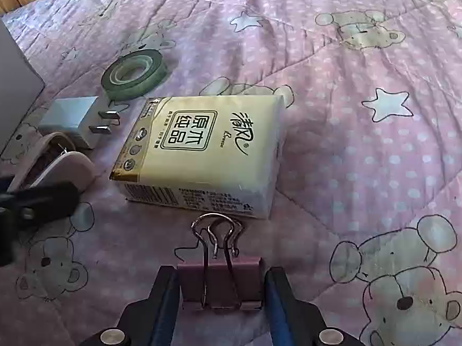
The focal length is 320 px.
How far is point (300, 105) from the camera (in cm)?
17.2
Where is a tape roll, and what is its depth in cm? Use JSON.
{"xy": [134, 74], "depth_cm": 21.8}
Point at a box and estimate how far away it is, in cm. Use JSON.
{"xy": [190, 152], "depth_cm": 13.9}
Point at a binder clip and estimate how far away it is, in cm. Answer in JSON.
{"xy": [227, 282], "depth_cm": 12.0}
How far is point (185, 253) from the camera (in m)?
0.142
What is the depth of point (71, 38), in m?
0.301
